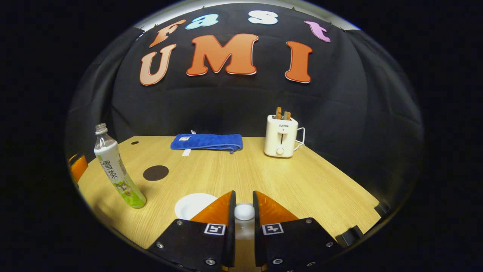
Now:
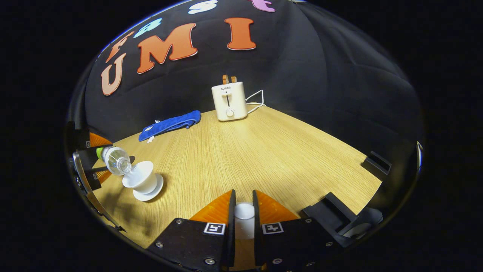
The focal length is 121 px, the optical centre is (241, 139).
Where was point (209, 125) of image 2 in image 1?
[256, 157]
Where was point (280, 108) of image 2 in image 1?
[316, 147]
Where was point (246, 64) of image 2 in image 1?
[297, 98]
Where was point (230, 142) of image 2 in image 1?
[284, 182]
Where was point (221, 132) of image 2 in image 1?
[271, 169]
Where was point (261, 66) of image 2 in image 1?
[309, 103]
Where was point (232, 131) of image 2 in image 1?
[282, 169]
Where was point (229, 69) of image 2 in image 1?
[281, 100]
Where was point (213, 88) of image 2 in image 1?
[269, 120]
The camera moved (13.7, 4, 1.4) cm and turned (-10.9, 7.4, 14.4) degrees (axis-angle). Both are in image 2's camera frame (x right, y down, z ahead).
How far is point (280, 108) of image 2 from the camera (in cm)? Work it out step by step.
Same point in image 1: (316, 147)
Lens distortion: too large to triangulate
Depth ~ 74.7 cm
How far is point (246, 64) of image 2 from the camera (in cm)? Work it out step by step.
Same point in image 1: (297, 98)
Lens distortion: too large to triangulate
Depth ~ 59.8 cm
